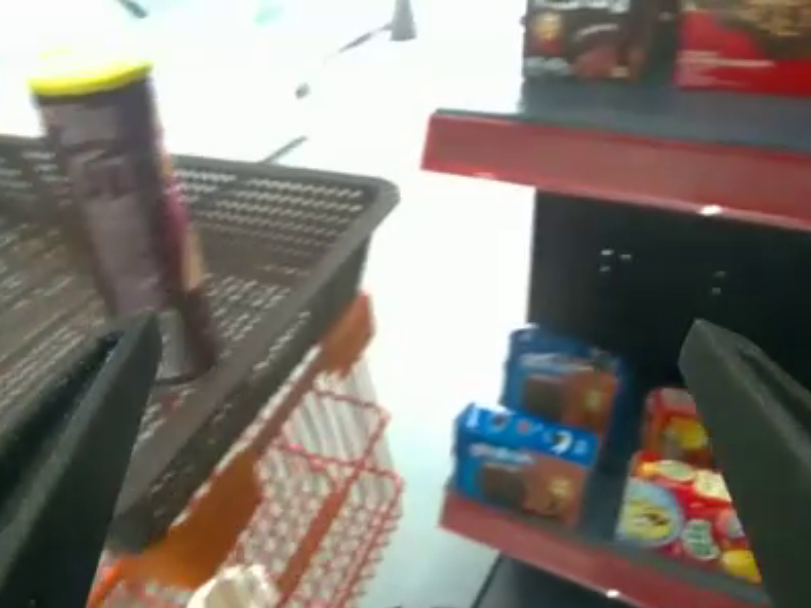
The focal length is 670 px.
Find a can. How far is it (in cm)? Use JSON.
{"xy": [95, 101], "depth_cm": 29.3}
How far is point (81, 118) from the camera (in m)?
0.30
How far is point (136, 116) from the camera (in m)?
0.31
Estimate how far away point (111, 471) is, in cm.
10.5
